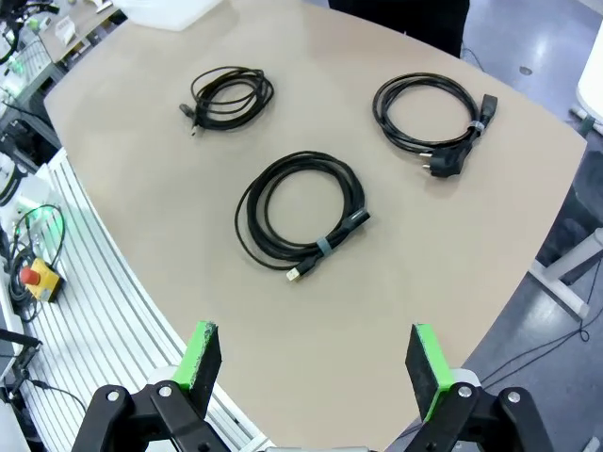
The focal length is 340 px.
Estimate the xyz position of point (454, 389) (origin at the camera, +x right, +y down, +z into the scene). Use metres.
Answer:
(0.045, 0.047, 0.088)

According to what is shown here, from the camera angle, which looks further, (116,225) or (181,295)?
(116,225)

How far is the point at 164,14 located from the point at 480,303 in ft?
2.70

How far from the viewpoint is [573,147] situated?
38.0 centimetres

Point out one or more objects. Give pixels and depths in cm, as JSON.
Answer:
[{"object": "red stop button", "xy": [37, 274], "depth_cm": 60.7}]

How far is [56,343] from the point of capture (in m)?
0.62

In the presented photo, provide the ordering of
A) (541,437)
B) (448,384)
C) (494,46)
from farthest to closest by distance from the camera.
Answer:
(494,46), (448,384), (541,437)

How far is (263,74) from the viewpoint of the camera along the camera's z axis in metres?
0.52

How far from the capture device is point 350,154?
44.9 centimetres

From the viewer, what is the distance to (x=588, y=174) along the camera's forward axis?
0.80 metres

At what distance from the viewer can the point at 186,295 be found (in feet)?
1.39

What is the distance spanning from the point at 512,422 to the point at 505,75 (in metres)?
1.99

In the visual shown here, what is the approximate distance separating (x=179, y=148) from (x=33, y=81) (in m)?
1.59

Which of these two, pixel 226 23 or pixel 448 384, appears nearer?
pixel 448 384

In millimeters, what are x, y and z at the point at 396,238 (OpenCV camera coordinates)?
(110, 6, 393)

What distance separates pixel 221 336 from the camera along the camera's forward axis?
394 millimetres

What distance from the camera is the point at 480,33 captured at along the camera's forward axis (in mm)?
1661

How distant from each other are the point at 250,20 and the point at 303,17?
0.12m
